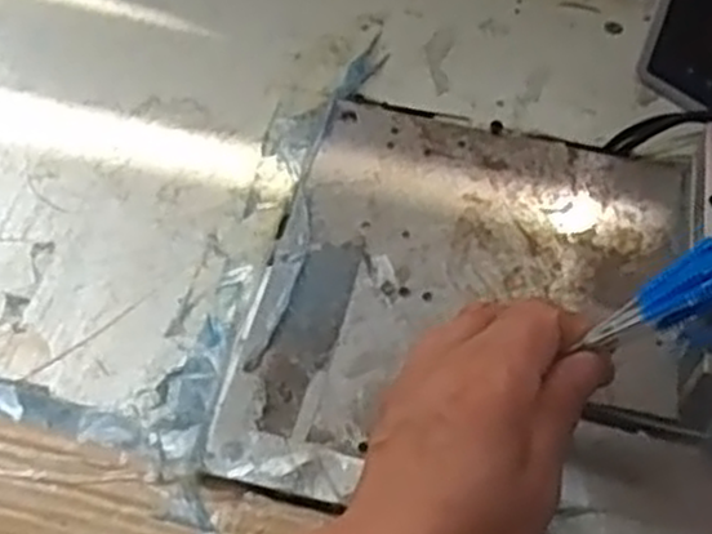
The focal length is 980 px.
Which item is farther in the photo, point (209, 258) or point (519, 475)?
point (209, 258)

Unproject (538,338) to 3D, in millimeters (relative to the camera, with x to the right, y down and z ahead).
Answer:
(70, 27, 376)

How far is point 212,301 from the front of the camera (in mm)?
488

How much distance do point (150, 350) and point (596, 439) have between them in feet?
0.68

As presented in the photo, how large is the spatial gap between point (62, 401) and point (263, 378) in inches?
3.54

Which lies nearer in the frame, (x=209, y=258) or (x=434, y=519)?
(x=434, y=519)

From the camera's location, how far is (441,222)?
0.50 m

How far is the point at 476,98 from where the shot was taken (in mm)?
575

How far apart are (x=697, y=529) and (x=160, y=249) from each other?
28.4 cm

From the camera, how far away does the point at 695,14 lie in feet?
1.74

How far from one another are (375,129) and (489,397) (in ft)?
0.73

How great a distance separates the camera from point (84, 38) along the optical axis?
23.26 inches

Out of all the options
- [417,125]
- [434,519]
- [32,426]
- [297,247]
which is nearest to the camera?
[434,519]

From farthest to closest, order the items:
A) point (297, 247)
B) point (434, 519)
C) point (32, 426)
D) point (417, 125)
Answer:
point (417, 125) → point (297, 247) → point (32, 426) → point (434, 519)

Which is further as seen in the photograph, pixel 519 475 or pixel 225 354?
pixel 225 354

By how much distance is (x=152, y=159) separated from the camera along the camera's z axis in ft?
1.76

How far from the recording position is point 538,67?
0.59 meters

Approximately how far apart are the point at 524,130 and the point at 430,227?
0.10 m

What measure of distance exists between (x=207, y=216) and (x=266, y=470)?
0.15 m

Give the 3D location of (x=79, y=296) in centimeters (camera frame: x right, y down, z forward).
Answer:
(-13.3, 1.3, 48.9)

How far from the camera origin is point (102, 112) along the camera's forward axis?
558 mm

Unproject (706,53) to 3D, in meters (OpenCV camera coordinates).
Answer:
(0.198, -0.120, 0.538)

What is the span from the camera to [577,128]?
0.56 m
